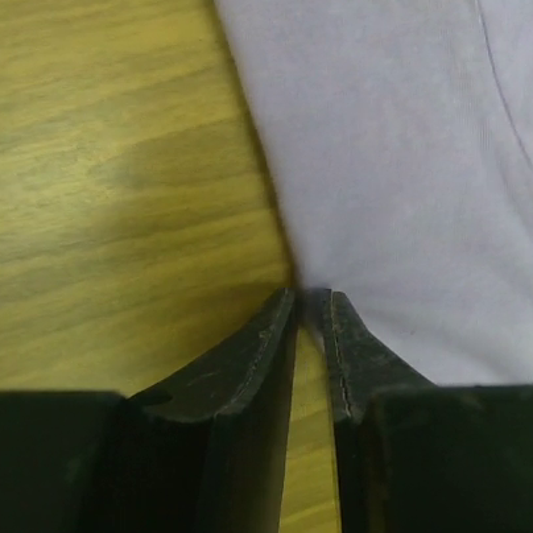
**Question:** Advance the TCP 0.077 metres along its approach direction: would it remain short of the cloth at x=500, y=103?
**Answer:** No.

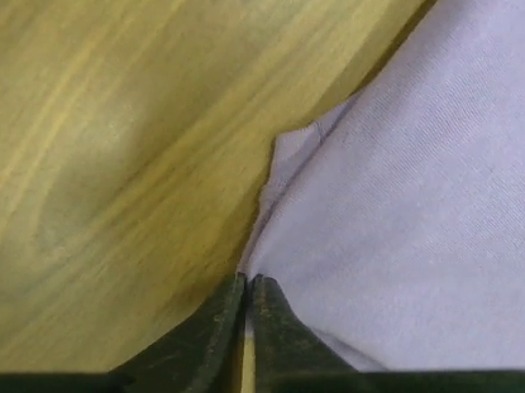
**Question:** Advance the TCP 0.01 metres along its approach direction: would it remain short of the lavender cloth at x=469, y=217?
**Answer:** Yes.

